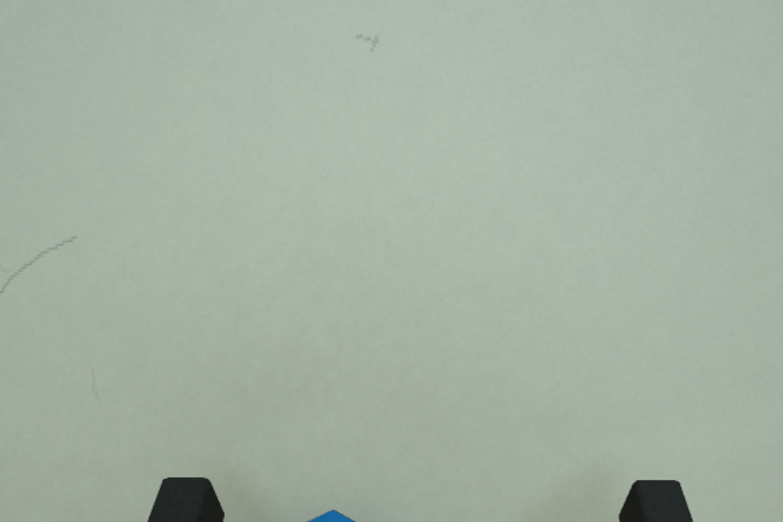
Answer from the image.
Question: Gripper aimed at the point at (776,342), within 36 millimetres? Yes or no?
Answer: no

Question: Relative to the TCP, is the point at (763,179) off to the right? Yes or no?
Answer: yes

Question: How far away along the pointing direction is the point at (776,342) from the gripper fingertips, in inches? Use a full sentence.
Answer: For the fingertips to be even with the point at (776,342), the arm must advance 0.7 inches.

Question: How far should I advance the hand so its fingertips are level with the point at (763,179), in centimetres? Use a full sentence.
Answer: The fingertips would come level with the point at (763,179) after a forward move of 1.8 centimetres.

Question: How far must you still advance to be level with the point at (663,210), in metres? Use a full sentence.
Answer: Depth-wise, along the approach, the point at (663,210) lies in front of the fingers by 0.018 metres.

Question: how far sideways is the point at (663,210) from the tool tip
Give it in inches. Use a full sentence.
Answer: With respect to the gripper tips, the lateral displacement of the point at (663,210) is 1.5 inches to the right.

